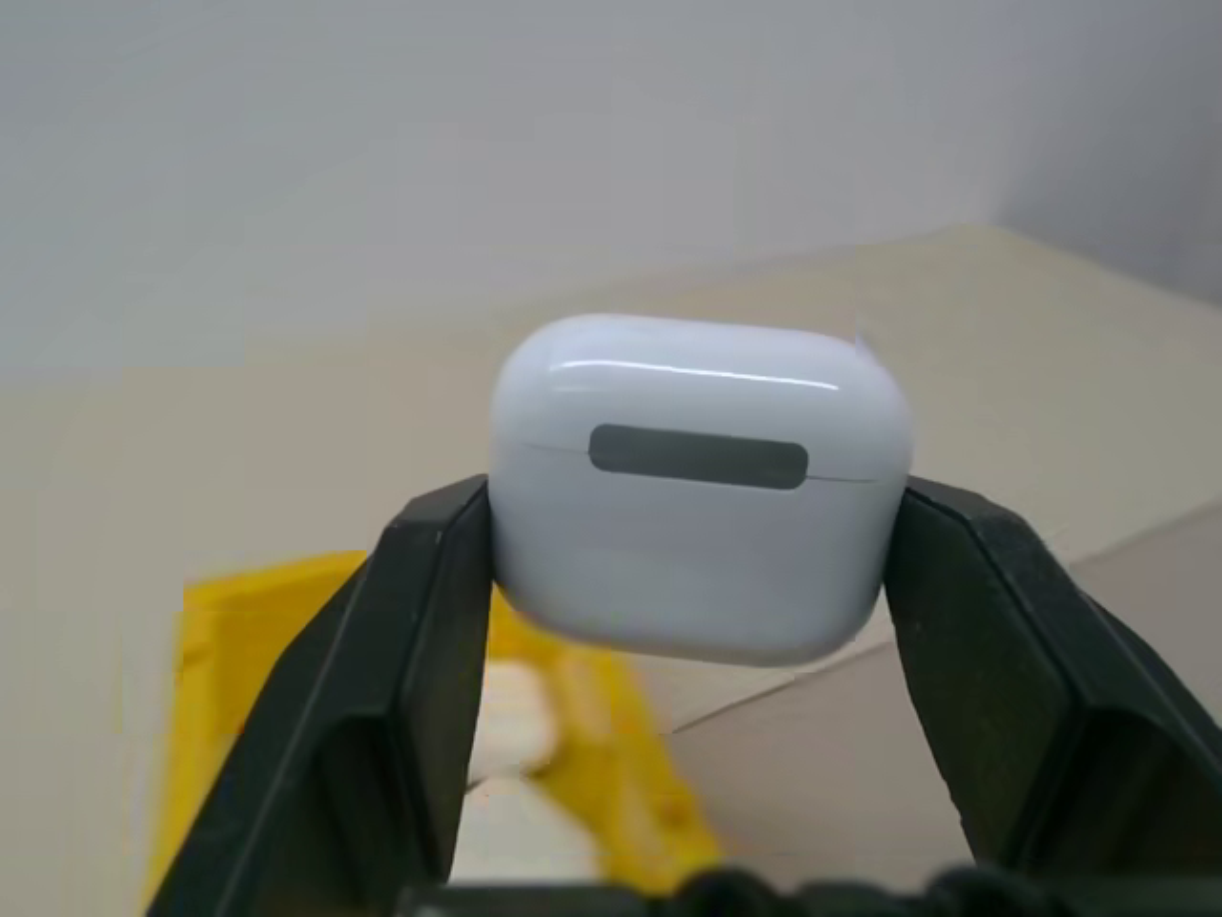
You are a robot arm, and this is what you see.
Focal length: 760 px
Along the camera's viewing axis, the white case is 8.6 centimetres out.
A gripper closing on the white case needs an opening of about 4.8 centimetres.
